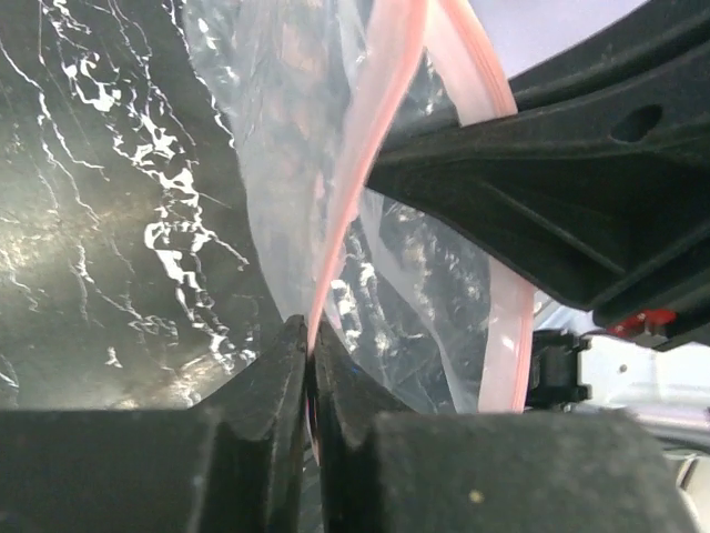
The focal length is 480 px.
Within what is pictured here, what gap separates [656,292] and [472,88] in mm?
69

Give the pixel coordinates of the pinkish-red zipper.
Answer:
(376, 133)

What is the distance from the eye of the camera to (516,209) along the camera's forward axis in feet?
0.47

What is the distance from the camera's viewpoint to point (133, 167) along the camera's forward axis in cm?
36.2

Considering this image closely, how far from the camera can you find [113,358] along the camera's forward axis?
1.099ft

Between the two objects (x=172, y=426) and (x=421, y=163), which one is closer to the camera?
(x=172, y=426)

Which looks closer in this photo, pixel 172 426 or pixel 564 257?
pixel 172 426

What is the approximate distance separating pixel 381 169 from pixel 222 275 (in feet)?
0.92

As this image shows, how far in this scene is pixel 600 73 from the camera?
0.377ft

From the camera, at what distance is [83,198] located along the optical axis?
1.098 feet

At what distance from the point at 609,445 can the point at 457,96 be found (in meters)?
0.11

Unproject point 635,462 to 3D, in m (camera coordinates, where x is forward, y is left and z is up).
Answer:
(0.033, -0.018, -0.013)

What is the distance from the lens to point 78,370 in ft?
1.04

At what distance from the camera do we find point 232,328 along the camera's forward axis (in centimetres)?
40.0

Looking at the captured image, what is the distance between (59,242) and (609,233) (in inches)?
13.14

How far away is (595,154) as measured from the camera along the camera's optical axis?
4.36 inches

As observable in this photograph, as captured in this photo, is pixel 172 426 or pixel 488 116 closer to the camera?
pixel 172 426

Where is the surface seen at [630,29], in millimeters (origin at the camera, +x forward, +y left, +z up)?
(115, -63, 54)
